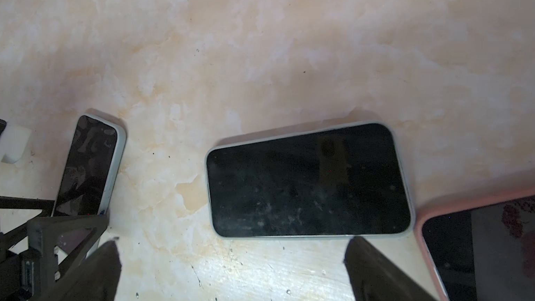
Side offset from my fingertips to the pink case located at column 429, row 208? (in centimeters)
right 13 cm
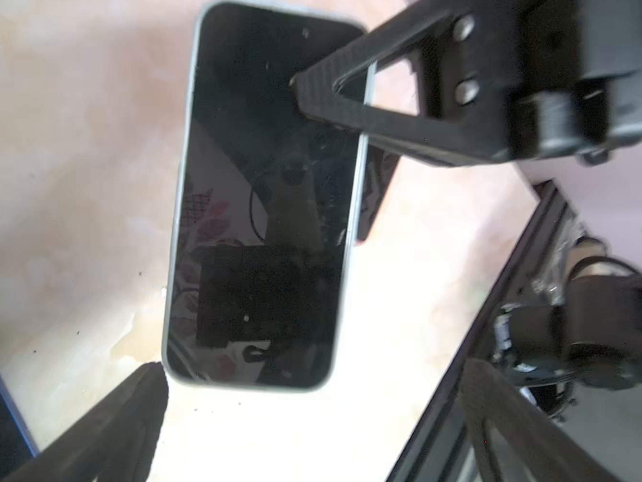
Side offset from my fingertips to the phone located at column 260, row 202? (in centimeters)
left 2 cm
